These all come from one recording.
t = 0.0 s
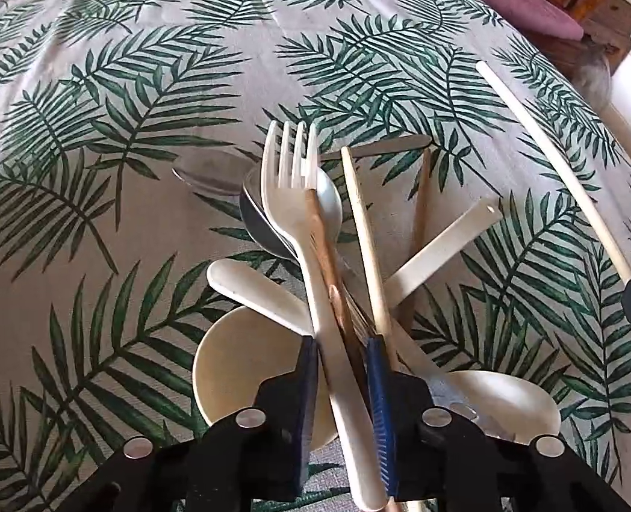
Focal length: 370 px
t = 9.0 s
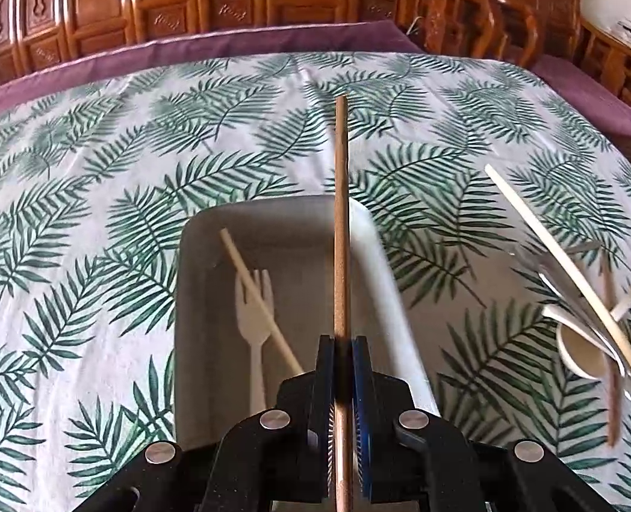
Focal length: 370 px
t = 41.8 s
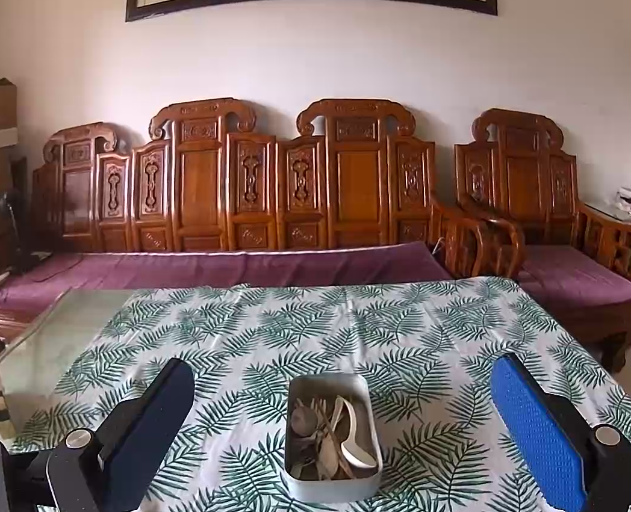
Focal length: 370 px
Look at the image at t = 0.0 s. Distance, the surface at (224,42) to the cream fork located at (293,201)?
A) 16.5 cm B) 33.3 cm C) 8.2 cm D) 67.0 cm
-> A) 16.5 cm
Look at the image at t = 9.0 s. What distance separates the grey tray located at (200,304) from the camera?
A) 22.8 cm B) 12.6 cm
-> A) 22.8 cm
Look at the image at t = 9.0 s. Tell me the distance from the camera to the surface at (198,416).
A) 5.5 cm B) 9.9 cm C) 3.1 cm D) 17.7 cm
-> D) 17.7 cm
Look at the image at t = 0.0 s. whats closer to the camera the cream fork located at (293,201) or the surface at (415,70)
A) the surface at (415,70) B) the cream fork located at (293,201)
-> B) the cream fork located at (293,201)
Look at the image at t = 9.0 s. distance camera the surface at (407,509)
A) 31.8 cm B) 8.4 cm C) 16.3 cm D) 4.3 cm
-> C) 16.3 cm
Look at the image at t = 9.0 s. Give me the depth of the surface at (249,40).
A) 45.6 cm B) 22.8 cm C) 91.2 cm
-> C) 91.2 cm
